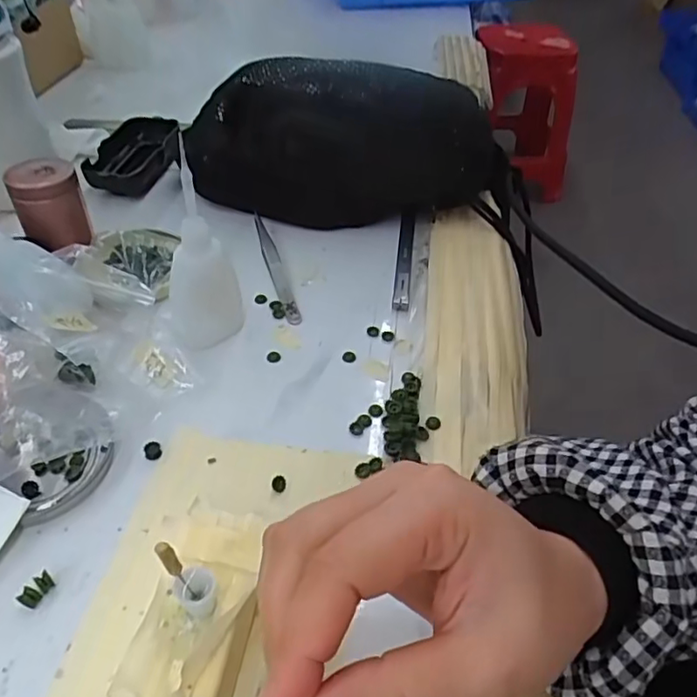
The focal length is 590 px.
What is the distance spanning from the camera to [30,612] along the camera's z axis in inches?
9.93

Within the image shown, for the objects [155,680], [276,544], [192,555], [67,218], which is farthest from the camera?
[67,218]

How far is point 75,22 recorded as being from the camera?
714mm

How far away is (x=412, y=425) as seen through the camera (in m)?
0.326

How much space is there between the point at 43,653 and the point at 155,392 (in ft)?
0.459

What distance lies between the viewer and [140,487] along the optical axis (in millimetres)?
298

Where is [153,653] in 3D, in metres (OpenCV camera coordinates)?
(-0.070, 0.109, 0.211)

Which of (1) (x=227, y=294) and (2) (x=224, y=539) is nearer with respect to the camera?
(2) (x=224, y=539)

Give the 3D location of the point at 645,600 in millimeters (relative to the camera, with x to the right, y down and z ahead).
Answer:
(111, 94, 221)

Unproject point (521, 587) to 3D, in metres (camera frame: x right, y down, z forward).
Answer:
(0.051, 0.071, 0.175)

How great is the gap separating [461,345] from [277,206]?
191 mm

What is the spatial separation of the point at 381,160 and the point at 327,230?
0.229 feet

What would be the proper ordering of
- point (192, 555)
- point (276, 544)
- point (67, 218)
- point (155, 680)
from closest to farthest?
1. point (276, 544)
2. point (155, 680)
3. point (192, 555)
4. point (67, 218)

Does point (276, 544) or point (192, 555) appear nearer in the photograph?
point (276, 544)

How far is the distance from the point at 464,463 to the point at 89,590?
0.189 metres

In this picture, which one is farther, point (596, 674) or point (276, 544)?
point (596, 674)

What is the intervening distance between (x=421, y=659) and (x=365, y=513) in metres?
0.042

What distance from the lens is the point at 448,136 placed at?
0.460 meters

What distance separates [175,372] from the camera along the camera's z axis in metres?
0.348

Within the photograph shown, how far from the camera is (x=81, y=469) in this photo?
1.001 ft

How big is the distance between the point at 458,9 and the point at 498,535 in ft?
3.579

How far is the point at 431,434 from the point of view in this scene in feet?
1.068

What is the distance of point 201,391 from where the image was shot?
336mm
